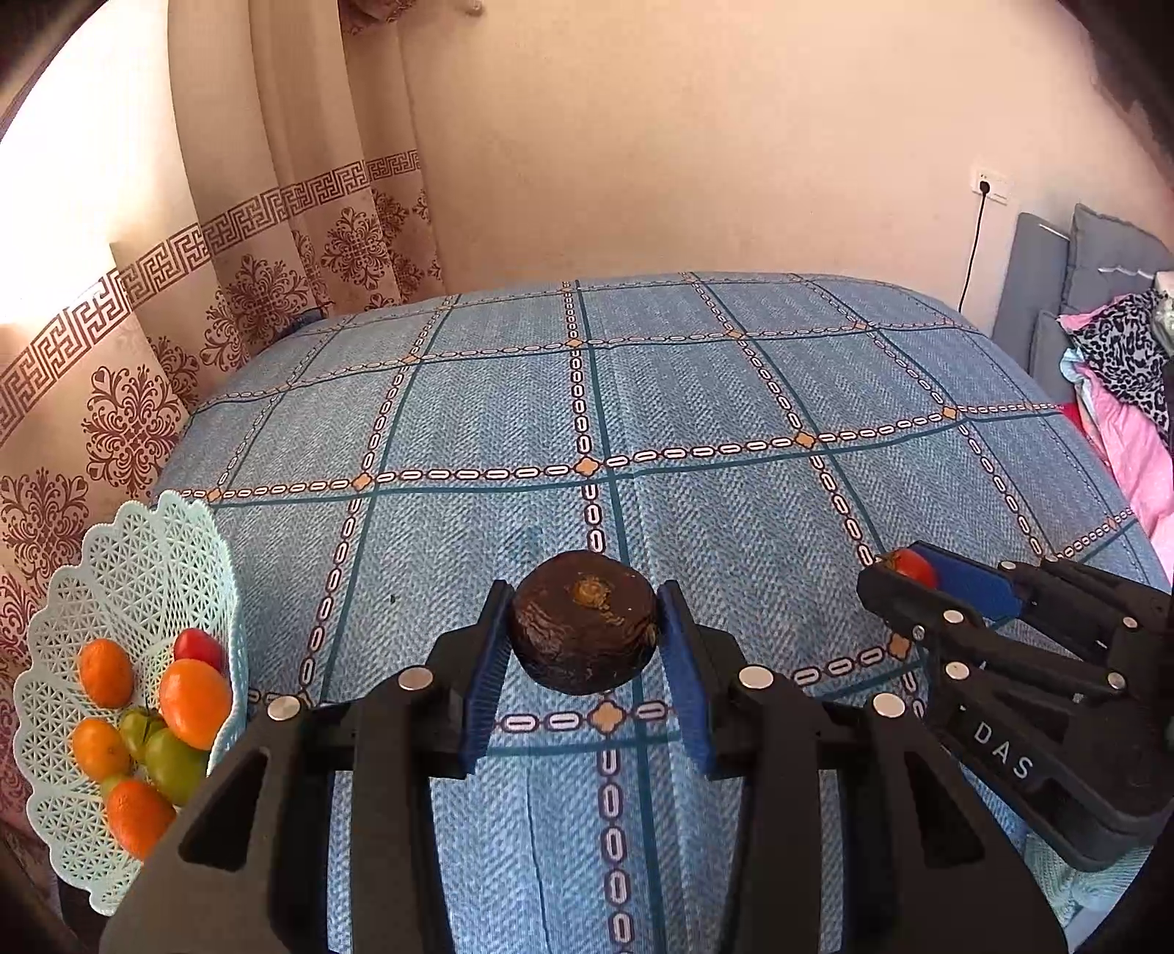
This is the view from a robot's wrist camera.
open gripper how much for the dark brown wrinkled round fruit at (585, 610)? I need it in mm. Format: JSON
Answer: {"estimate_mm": 35}
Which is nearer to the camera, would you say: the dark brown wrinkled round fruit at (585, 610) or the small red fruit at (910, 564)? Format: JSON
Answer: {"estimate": "dark brown wrinkled round fruit"}
